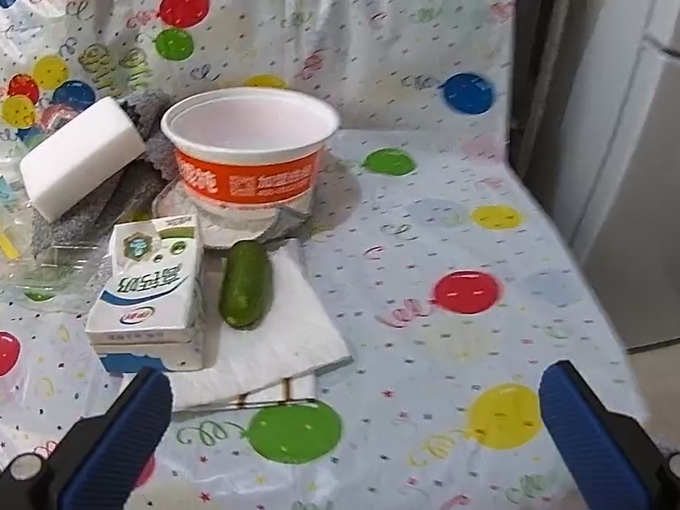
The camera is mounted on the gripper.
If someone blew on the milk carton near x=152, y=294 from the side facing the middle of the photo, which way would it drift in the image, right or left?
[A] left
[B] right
A
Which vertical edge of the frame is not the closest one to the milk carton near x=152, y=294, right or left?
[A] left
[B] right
B
